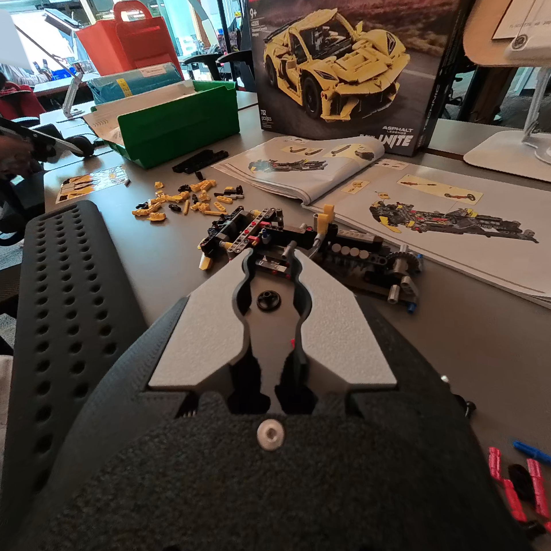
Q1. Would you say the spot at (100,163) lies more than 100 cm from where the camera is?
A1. No.

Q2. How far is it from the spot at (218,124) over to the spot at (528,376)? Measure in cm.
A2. Approximately 66.8 cm.

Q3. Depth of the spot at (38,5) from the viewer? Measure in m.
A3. Maybe 3.946 m.

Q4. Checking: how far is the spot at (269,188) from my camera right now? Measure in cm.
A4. Approximately 37.1 cm.

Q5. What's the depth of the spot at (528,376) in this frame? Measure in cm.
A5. The camera is 15.5 cm from the spot at (528,376).

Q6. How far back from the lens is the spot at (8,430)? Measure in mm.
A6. The camera is 153 mm from the spot at (8,430).

